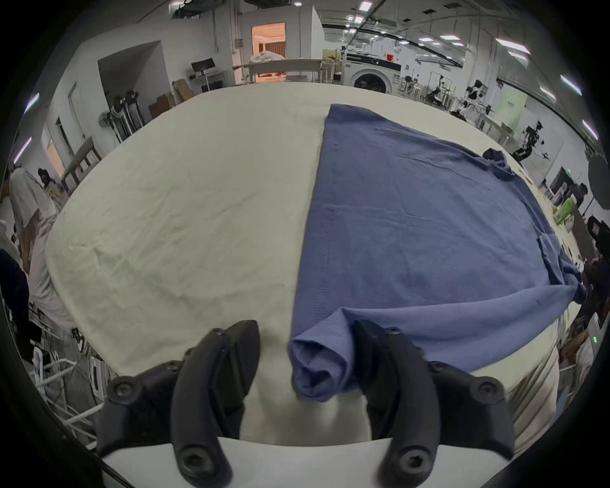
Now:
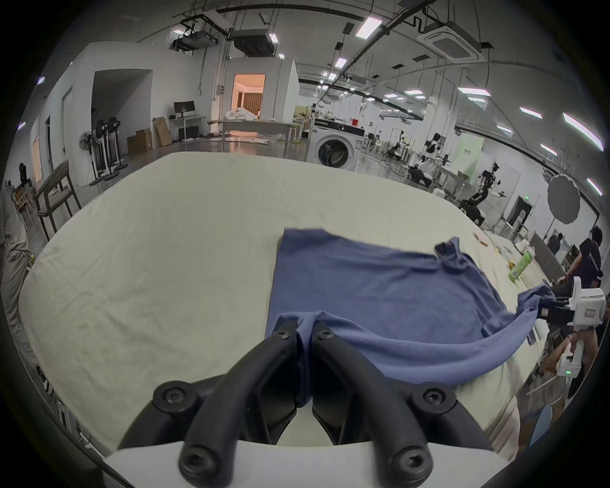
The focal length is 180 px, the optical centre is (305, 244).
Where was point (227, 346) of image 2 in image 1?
[274, 177]
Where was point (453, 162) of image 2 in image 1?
[496, 112]
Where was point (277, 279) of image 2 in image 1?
[328, 135]
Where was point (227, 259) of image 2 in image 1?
[274, 127]
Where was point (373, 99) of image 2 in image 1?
[407, 42]
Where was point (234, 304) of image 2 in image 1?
[283, 150]
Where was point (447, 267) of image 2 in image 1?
[497, 170]
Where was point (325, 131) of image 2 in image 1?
[359, 65]
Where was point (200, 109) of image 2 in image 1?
[221, 64]
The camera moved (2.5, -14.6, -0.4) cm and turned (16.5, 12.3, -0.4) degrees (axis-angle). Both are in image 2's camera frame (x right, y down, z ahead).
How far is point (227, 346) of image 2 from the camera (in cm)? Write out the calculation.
Same point in image 1: (274, 177)
Lens distortion: too large to triangulate
Depth by eye: about 18.8 cm
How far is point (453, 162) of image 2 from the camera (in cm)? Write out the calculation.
Same point in image 1: (496, 112)
Lens distortion: too large to triangulate
Depth by eye: about 382.7 cm
